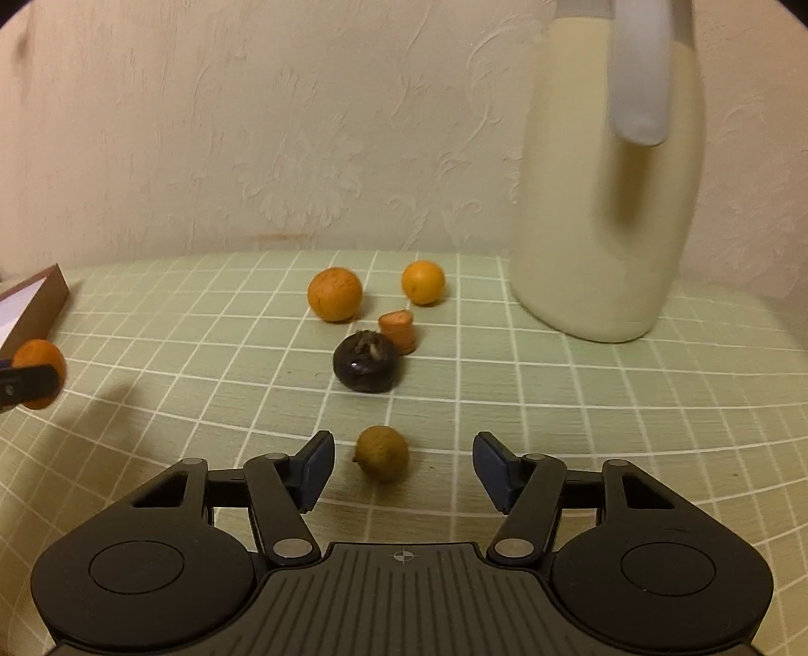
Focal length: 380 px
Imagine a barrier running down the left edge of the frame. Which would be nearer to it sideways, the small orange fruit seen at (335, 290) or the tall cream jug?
the small orange fruit
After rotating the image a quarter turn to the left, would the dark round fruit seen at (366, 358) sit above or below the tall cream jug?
below
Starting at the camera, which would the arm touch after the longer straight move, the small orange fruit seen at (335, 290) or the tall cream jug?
the small orange fruit
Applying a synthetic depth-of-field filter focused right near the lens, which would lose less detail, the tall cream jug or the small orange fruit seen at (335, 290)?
the tall cream jug
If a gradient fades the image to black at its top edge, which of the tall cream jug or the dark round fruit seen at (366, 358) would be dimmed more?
the tall cream jug
